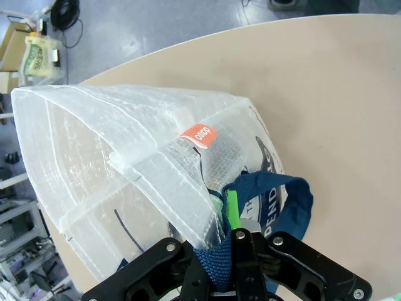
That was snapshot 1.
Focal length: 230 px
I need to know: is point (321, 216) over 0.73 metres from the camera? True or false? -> False.
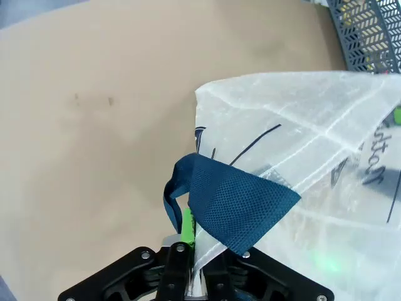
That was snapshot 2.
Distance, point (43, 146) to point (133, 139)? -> 0.16 metres.
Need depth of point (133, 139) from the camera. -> 0.35 metres.
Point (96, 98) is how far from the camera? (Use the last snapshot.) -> 0.33 metres.
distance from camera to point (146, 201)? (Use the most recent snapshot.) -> 0.37 metres.
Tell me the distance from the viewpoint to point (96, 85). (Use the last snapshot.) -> 0.33 metres.
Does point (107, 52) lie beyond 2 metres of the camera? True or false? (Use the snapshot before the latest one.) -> False.
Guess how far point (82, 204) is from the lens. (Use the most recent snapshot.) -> 0.34 metres.
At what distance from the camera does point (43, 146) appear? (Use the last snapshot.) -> 0.31 metres.
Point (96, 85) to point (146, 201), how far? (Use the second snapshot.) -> 0.21 metres.
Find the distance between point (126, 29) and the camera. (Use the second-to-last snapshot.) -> 1.27 metres.
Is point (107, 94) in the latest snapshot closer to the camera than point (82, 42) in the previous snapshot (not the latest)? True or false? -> True.
